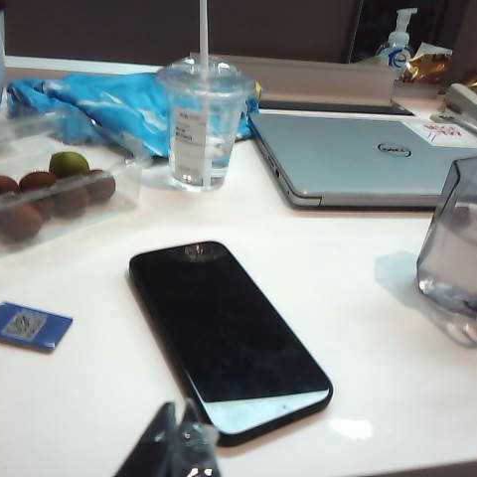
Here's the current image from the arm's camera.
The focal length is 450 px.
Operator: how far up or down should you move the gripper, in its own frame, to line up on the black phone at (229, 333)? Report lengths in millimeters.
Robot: down by 114
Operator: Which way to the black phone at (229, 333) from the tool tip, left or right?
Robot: right
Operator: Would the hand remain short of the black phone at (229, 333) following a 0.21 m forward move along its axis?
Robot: nope
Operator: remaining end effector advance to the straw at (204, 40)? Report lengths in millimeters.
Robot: 417
